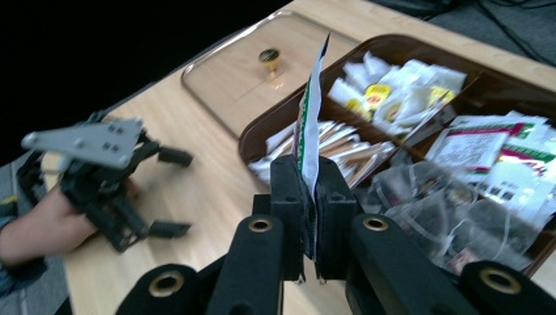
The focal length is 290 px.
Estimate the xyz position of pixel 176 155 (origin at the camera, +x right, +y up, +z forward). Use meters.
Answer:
(-0.126, 0.002, 0.356)

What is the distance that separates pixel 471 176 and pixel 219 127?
302 millimetres

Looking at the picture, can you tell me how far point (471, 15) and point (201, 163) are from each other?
1.749 metres

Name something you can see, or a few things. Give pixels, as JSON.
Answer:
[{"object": "flat white packet", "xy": [310, 124]}]

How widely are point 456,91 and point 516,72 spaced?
0.109m

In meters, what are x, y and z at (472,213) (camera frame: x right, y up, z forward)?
(0.151, -0.043, 0.219)

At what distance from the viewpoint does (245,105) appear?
0.417m

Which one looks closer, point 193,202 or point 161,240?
point 161,240

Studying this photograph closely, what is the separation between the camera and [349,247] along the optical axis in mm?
74

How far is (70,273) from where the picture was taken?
320 mm

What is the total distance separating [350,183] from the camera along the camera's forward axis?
0.839 ft

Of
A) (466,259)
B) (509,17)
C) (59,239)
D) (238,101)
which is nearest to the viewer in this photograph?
(466,259)

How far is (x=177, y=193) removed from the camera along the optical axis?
0.355 m

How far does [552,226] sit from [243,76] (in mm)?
399

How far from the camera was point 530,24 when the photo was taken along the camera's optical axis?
1357mm

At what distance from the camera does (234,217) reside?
320 mm

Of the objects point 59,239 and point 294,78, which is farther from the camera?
point 294,78

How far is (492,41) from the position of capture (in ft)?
4.444
